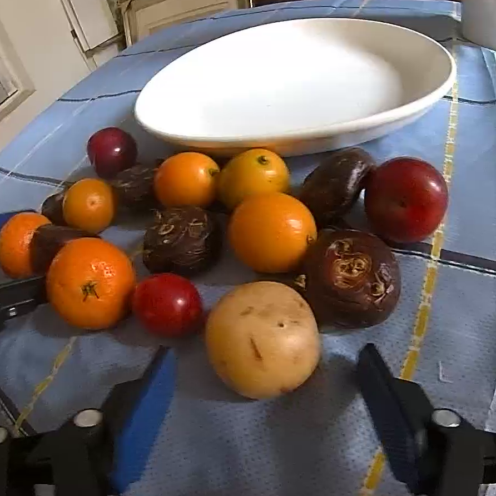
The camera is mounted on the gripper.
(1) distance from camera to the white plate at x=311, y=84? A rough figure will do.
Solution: About 26 centimetres.
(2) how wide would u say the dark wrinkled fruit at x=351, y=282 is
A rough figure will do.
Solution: Looks like 4 centimetres.
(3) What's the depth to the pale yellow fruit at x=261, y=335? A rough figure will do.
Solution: The depth is 11 centimetres.
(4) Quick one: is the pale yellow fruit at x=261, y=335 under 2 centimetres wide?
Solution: no
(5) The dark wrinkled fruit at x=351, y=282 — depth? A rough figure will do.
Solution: About 12 centimetres from the camera.
